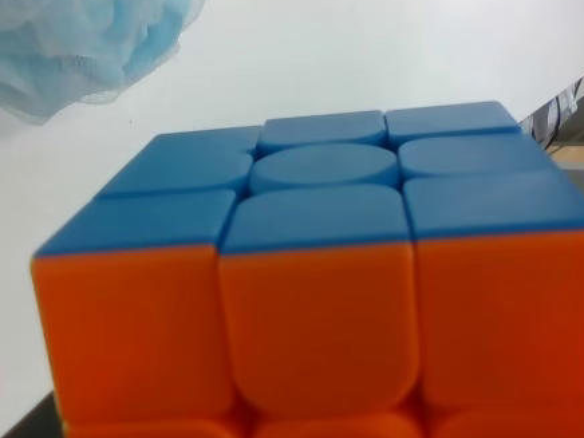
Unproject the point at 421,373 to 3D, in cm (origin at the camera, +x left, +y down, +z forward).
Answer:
(-1.2, 1.5, 7.7)

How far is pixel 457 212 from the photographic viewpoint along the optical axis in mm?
79

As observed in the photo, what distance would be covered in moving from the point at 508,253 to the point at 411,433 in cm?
2.0

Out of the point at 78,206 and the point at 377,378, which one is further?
the point at 78,206

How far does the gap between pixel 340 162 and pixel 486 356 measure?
0.033 metres

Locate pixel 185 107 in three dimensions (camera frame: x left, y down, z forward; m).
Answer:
(0.057, -0.059, 0.436)

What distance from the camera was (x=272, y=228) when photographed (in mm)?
79

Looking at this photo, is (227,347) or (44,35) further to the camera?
(44,35)

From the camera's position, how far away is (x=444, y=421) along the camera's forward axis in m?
0.078

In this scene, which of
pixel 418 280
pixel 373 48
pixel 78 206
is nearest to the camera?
pixel 418 280

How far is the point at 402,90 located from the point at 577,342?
50.2cm

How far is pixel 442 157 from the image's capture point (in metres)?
0.099

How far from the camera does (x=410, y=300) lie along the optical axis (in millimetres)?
74

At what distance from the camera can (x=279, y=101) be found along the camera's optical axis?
1.583 feet

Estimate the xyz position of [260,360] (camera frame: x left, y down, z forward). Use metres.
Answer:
(0.003, 0.013, 0.077)

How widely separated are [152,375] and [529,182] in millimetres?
44

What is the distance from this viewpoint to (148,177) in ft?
0.325

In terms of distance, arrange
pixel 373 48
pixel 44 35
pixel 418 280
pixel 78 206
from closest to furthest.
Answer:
1. pixel 418 280
2. pixel 44 35
3. pixel 78 206
4. pixel 373 48

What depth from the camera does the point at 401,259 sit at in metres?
0.073

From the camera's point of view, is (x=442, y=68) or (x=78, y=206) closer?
(x=78, y=206)

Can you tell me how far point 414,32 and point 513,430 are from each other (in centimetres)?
51.8

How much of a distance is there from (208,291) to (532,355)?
0.100 ft

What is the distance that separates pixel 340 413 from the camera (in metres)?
0.078
